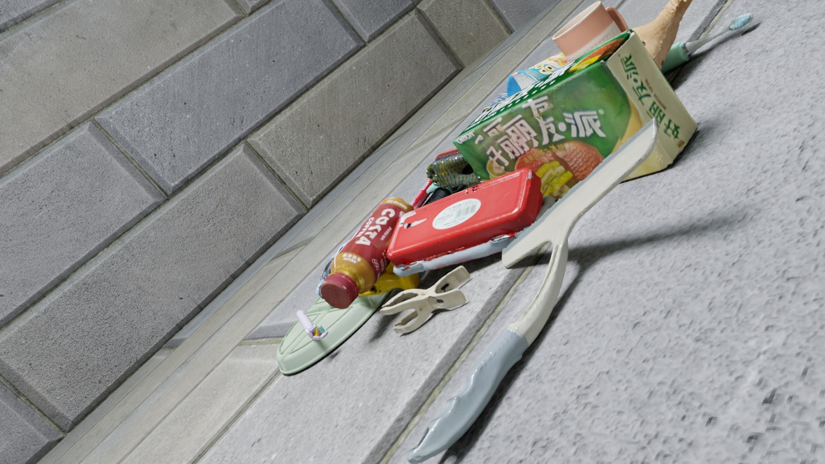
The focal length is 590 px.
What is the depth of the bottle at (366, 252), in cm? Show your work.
Edge pixels: (405, 202), (330, 305)
Actual size ~ 15.8 cm
Size in the image = sqrt((405 - 330)**2 + (305 - 202)**2) = 127 px
Distance = focal length * actual size / size in the image = 590 * 15.8 / 127 = 73.4 cm
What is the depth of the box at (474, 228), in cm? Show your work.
Edge pixels: (387, 253), (543, 199)
Actual size ~ 18.5 cm
Size in the image = sqrt((543 - 387)**2 + (253 - 199)**2) = 165 px
Distance = focal length * actual size / size in the image = 590 * 18.5 / 165 = 66.2 cm
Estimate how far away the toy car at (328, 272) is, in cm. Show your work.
Edge pixels: (345, 241), (319, 297)
Actual size ~ 9.0 cm
Size in the image = sqrt((345 - 319)**2 + (297 - 241)**2) = 62 px
Distance = focal length * actual size / size in the image = 590 * 9.0 / 62 = 85.6 cm
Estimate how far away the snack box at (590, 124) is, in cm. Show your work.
Edge pixels: (481, 178), (663, 75)
Actual size ~ 21.7 cm
Size in the image = sqrt((663 - 481)**2 + (178 - 75)**2) = 209 px
Distance = focal length * actual size / size in the image = 590 * 21.7 / 209 = 61.3 cm
